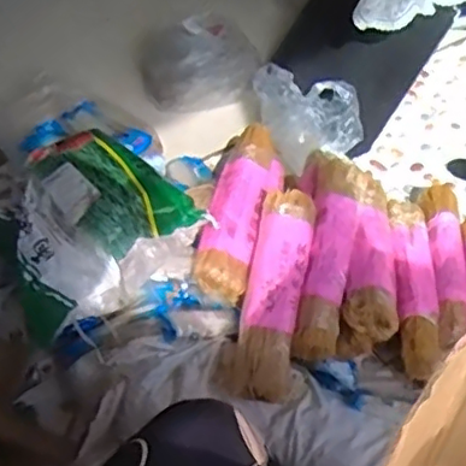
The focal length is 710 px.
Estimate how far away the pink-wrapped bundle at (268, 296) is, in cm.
108.8
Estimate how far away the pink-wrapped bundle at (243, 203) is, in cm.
120.1
